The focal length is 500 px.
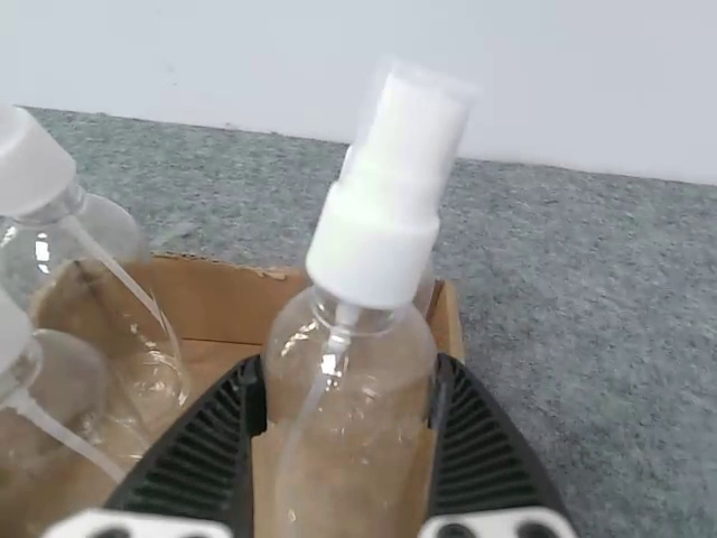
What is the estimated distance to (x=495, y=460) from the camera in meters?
0.09

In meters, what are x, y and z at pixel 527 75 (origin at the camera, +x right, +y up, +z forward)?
(0.121, 0.149, 0.388)

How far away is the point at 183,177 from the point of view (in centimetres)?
41.4

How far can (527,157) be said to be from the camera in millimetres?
439

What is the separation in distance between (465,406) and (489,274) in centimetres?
24.5

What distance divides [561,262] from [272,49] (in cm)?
27.3

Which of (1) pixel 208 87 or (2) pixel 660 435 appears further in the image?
(1) pixel 208 87

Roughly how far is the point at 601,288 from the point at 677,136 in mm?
156

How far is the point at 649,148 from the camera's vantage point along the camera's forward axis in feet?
1.35

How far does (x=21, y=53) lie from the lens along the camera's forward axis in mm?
411

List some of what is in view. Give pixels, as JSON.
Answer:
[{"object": "bottle", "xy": [350, 371]}, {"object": "box", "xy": [214, 294]}]

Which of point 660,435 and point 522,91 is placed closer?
point 660,435

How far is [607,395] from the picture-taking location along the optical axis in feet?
0.94

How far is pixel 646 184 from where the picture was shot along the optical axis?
417 millimetres

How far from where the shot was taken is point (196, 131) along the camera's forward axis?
44.8cm

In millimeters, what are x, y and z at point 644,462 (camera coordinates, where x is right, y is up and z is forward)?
(140, -97, 257)

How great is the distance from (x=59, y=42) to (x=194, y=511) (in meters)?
0.45
